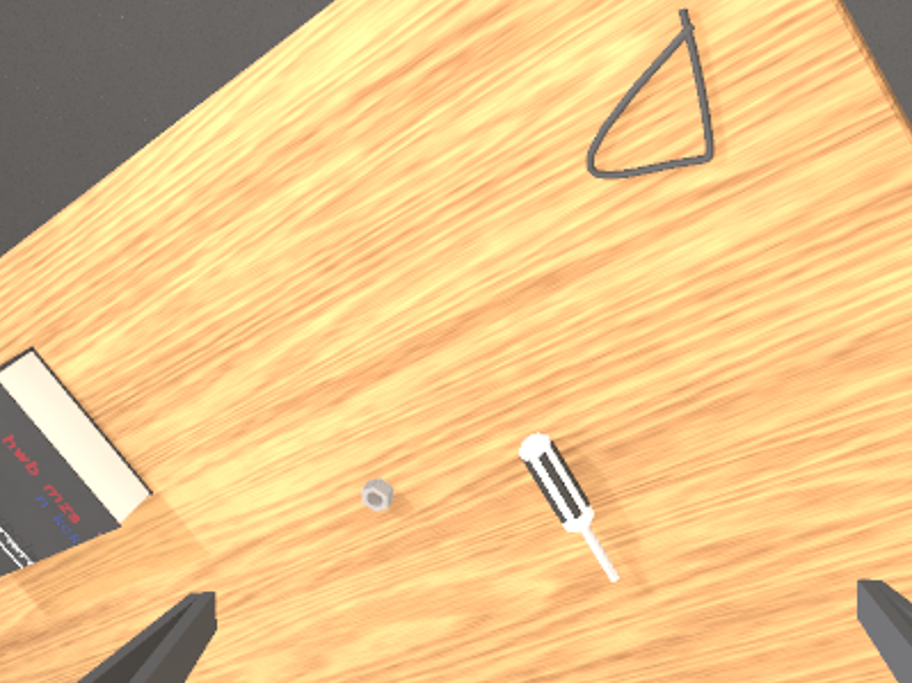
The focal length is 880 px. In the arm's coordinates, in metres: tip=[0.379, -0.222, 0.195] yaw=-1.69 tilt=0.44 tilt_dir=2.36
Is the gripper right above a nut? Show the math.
Nut: pixel (373, 496)
Going straight down, the gripper lands at: (733, 51)
Offset right in the image ≈ -0.183 m
Offset up in the image ≈ -0.277 m
Image right, in the arm's axes = (cos(yaw), sin(yaw)) = (cos(-1.69), sin(-1.69)) = (-0.119, -0.993)
Image up, in the arm's axes = (-sin(yaw), cos(yaw)) = (0.993, -0.119)
Move = offset right · image right + offset up · image up = -0.183 · (-0.119, -0.993) + (-0.277) · (0.993, -0.119) = (-0.253, 0.215) m
Target = tip + move = (0.379, -0.222) + (-0.253, 0.215) = (0.126, -0.007) m
Distance to move = √((-0.253)² + 0.215²) = 0.332 m
Lined up (within 0.02 m)? 0.332 ≥ 0.02, so no
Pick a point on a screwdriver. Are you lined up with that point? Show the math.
Screwdriver: pixel (563, 492)
Going straight down, the gripper lands at: (733, 51)
Offset right in the image ≈ -0.065 m
Offset up in the image ≈ -0.232 m
Image right, in the arm's axes = (cos(yaw), sin(yaw)) = (cos(-1.69), sin(-1.69)) = (-0.119, -0.993)
Image up, in the arm's axes = (-sin(yaw), cos(yaw)) = (0.993, -0.119)
Move = offset right · image right + offset up · image up = -0.065 · (-0.119, -0.993) + (-0.232) · (0.993, -0.119) = (-0.223, 0.092) m
Target = tip + move = (0.379, -0.222) + (-0.223, 0.092) = (0.156, -0.130) m
Distance to move = √((-0.223)² + 0.092²) = 0.241 m
Lined up (within 0.02 m)? 0.241 ≥ 0.02, so no
